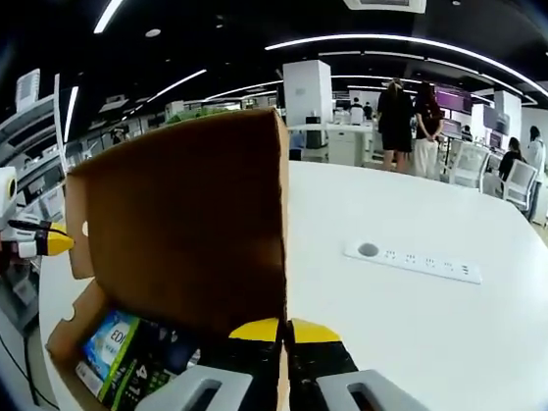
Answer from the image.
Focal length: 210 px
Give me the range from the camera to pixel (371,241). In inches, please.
15 in.
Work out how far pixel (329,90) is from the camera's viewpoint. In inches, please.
188 in.
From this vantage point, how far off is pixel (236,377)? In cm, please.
5 cm.
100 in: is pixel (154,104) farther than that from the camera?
Yes.
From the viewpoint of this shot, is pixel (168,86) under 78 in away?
No.
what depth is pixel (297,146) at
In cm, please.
428 cm.
